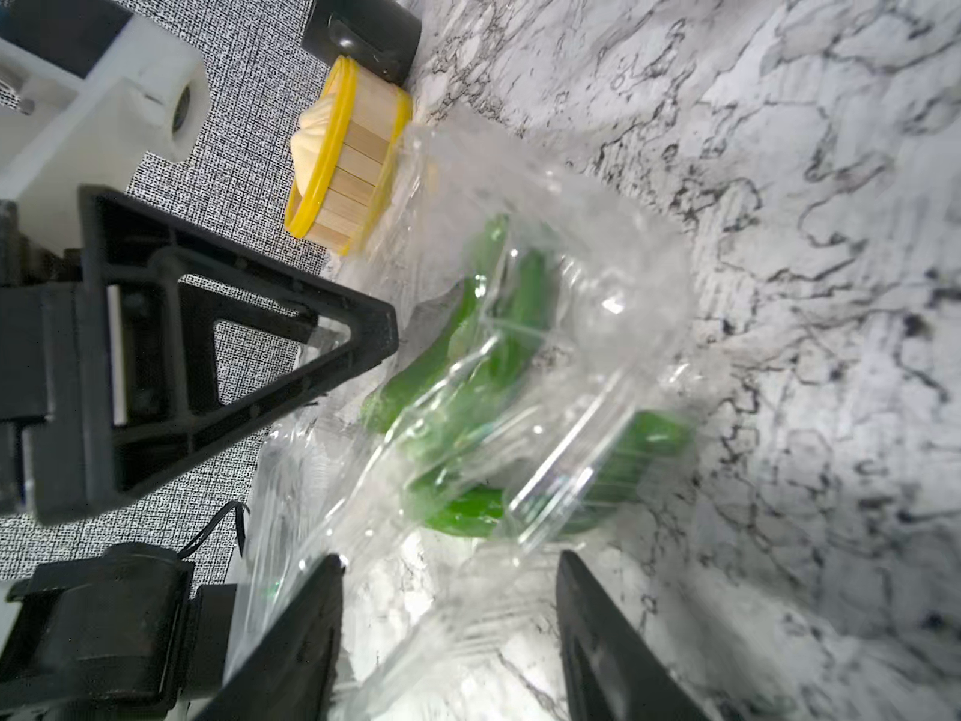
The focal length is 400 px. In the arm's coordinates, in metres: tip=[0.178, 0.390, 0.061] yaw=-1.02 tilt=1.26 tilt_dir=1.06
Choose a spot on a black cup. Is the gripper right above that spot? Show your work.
Black cup: pixel (369, 31)
Going straight down, the gripper lands at: (591, 584)
Error right in the picture ≈ -0.112 m
Error up in the picture ≈ 0.425 m
Picture right, in the arm's axes = (cos(yaw), sin(yaw)) = (cos(-1.02), sin(-1.02)) = (0.523, -0.852)
Picture up, in the arm's axes = (-sin(yaw), cos(yaw)) = (0.852, 0.523)
Move = error right × picture right + error up × picture up = -0.112 × (0.523, -0.852) + 0.425 × (0.852, 0.523) = (0.304, 0.318) m
New position = tip + move = (0.178, 0.390) + (0.304, 0.318) = (0.482, 0.708) m
Length of the move = √(0.304² + 0.318²) = 0.440 m
Lined up (within 0.02 m)? 0.440 ≥ 0.02, so no
